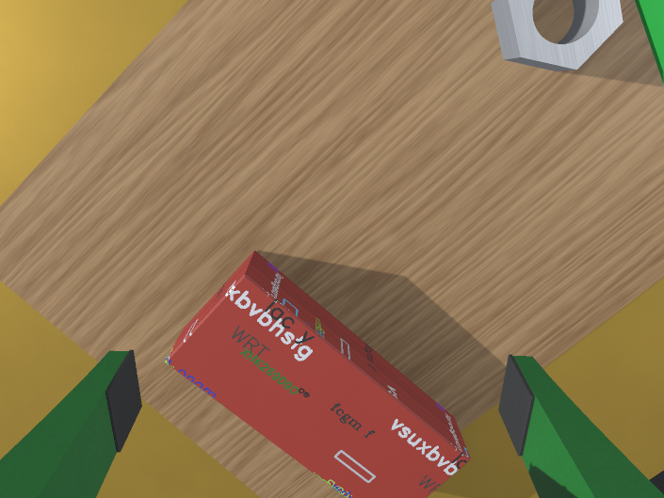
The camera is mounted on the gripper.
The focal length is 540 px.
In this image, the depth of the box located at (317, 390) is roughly 22.6 cm.
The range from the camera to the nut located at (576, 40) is 19.9 cm.
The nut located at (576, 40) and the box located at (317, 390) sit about 16.9 cm from each other.
